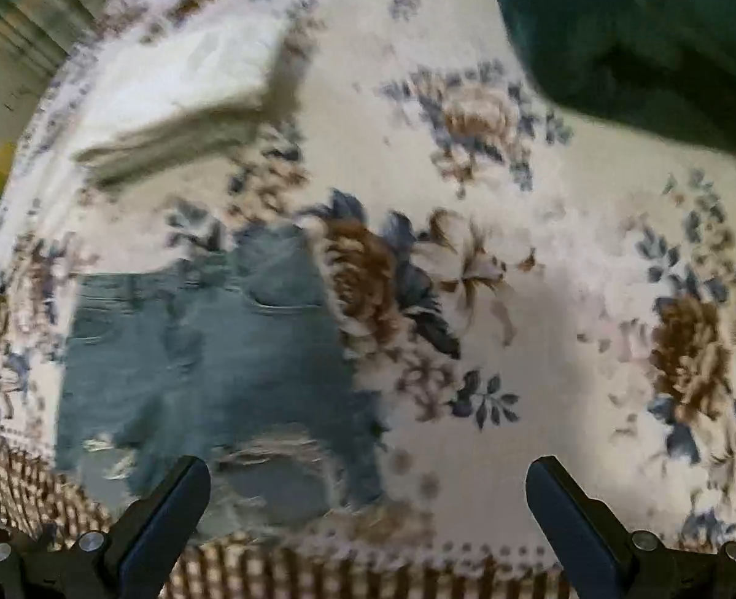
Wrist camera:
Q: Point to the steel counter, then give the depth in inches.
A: The camera can't see the steel counter from here.
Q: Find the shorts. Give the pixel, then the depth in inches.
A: 205,376, 13 inches
